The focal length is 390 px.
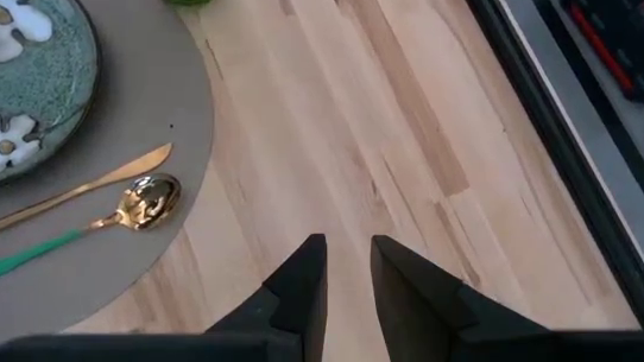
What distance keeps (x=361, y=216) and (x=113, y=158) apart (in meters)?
0.229

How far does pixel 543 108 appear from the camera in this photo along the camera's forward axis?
40.0cm

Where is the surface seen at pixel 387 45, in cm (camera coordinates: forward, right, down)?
(40.3, 6.8, -14.0)

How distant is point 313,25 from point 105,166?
0.241m

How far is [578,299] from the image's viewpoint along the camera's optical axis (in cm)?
37.7

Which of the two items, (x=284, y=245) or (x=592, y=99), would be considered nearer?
(x=284, y=245)

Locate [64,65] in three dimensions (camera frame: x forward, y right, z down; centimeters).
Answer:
(33.9, -22.9, -10.3)

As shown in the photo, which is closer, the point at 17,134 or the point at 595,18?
the point at 17,134

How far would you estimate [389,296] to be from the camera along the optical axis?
8.9 cm

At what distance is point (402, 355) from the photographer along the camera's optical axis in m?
0.082

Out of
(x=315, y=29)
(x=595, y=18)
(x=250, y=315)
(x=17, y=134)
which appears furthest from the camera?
(x=595, y=18)

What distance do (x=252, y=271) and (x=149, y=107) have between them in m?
0.177

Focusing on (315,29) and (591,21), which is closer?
(315,29)

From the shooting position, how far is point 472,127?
0.398m

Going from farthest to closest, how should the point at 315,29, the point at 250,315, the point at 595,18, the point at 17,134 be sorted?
the point at 595,18, the point at 315,29, the point at 17,134, the point at 250,315

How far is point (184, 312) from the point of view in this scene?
32.1 centimetres

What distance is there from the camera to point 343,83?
38.7 centimetres

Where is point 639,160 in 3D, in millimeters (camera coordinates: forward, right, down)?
(1388, 1139, -72)

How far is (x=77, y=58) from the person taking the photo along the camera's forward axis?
13.34 inches

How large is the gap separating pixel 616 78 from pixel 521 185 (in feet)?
4.599

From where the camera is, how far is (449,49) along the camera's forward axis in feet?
1.357

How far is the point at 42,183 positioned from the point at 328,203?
9.80 inches
